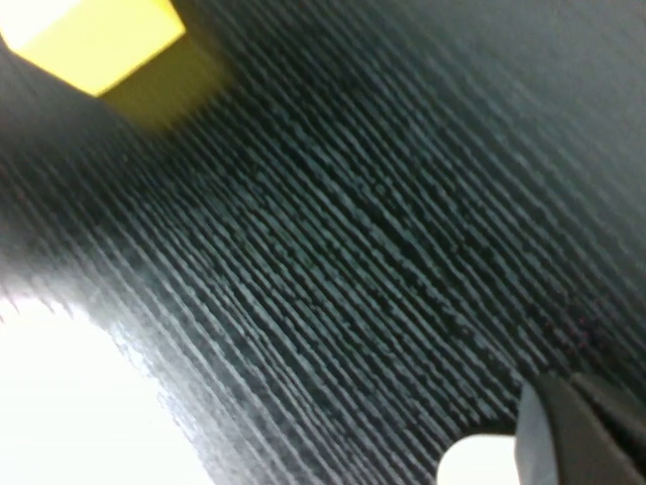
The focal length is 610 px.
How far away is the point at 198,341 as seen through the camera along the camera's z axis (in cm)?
17.1

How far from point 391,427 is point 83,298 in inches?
4.69

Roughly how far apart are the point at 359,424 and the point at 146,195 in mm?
89

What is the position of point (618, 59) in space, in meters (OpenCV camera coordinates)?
(0.076, -0.051, 0.159)

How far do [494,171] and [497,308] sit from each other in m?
0.04

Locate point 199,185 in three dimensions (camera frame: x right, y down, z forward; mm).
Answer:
(-35, -20, 177)

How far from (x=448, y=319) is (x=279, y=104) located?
0.08 metres

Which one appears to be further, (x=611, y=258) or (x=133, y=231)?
(x=133, y=231)

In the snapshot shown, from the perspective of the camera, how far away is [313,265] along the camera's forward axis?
167mm

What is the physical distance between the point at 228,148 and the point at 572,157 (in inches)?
3.64

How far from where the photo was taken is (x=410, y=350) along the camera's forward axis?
16.0 centimetres

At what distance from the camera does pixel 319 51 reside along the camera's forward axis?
0.564ft

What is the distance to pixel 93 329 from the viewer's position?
178 mm

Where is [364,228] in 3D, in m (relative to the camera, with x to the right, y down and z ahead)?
(0.012, -0.007, 0.165)

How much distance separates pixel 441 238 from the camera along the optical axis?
0.16 metres

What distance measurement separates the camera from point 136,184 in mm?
181

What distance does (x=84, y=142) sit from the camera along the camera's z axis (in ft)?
0.61

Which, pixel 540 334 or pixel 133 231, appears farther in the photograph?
pixel 133 231

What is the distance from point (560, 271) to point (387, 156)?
0.05 meters

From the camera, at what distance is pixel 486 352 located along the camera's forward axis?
6.11 inches
